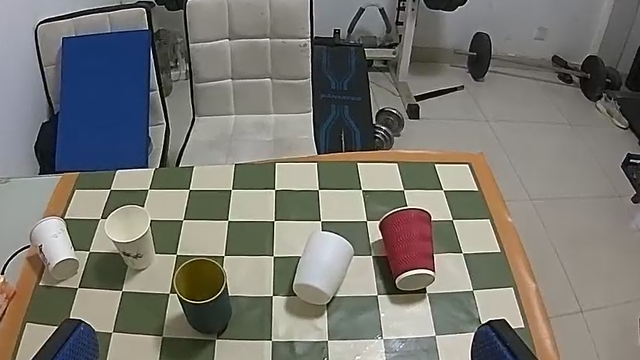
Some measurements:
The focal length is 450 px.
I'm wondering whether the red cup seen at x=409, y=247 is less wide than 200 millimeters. Yes.
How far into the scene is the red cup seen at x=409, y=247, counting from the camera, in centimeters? 65.6 centimeters.
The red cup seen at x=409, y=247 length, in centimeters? 13.3 centimeters.
